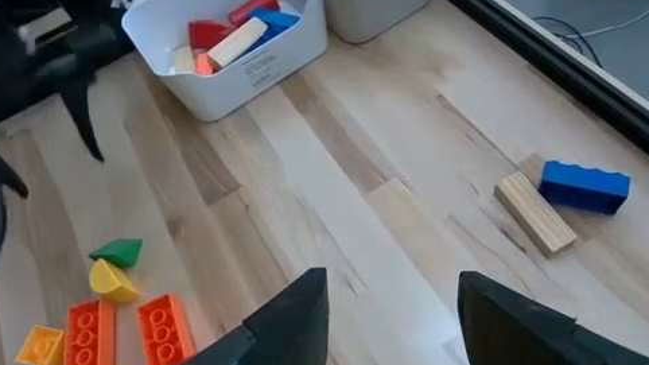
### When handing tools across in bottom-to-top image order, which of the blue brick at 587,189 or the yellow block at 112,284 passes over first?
the yellow block

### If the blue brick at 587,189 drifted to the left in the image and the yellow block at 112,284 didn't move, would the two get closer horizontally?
yes

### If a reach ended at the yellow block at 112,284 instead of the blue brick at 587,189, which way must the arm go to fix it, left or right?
right

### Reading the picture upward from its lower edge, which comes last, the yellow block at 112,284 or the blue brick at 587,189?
the blue brick

